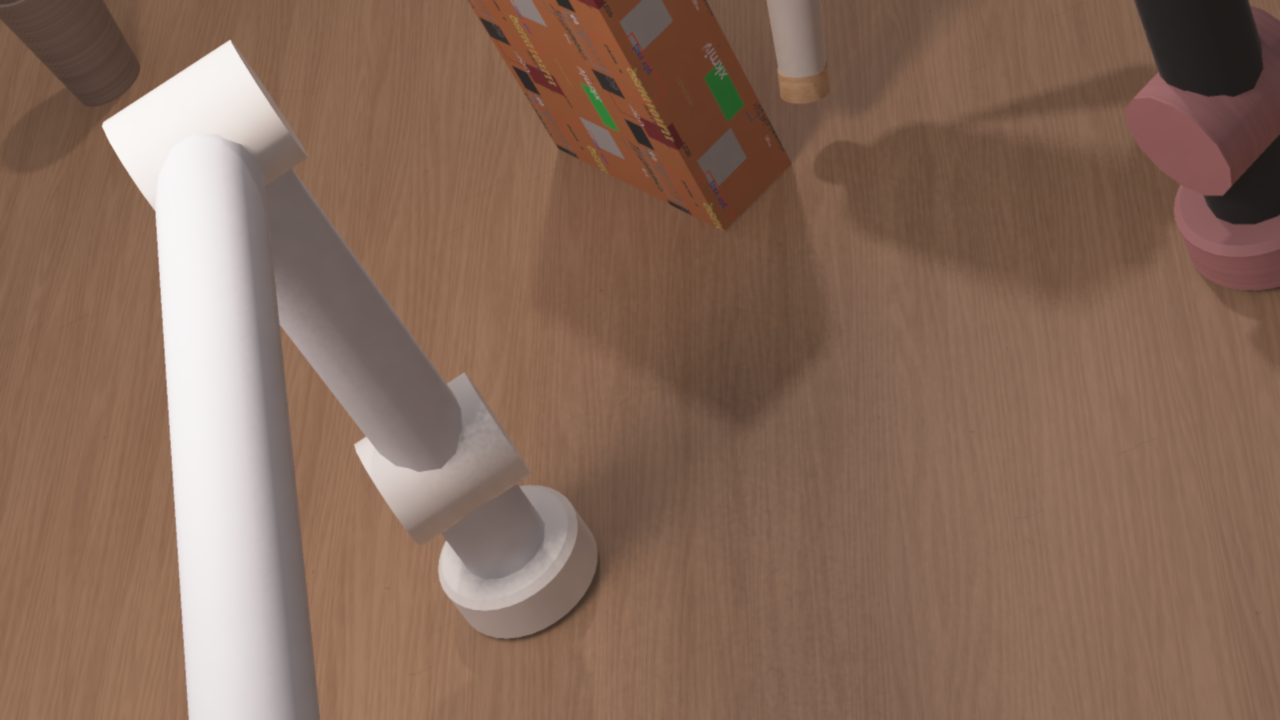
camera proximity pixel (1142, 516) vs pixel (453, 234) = pixel (1142, 516)
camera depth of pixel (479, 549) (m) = 1.4
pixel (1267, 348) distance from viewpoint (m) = 1.4
